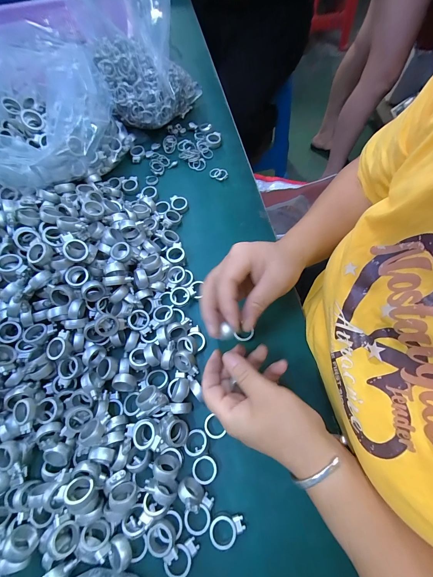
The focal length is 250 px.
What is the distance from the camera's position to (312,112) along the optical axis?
1449 mm

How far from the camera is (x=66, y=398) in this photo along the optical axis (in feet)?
0.94

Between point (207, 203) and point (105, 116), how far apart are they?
0.742 feet

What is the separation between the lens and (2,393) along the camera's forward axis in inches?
11.12

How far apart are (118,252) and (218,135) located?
279mm

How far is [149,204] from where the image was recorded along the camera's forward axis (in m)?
0.38

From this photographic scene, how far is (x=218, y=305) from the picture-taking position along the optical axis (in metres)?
0.23

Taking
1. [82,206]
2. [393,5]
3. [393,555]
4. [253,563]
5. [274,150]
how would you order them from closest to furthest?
1. [393,555]
2. [253,563]
3. [82,206]
4. [393,5]
5. [274,150]

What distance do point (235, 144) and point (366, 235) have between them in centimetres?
33.7

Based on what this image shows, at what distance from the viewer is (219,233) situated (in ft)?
1.28

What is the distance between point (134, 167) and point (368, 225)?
389 millimetres

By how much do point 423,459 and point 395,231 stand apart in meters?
0.15

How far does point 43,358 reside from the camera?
0.945ft

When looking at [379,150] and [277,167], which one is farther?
[277,167]

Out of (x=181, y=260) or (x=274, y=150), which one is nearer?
(x=181, y=260)

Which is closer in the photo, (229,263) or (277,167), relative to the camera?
(229,263)

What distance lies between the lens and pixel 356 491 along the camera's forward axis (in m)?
0.18

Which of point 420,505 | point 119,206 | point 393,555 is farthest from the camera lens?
point 119,206

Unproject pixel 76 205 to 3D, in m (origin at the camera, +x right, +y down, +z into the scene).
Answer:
(-0.182, -0.108, 0.335)

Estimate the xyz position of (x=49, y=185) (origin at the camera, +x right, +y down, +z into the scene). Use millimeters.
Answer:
(-237, -145, 366)

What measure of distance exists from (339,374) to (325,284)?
86mm

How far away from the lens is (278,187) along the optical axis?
1.622ft

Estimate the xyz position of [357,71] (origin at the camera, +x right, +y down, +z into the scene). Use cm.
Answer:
(54.6, -83.8, 99.5)
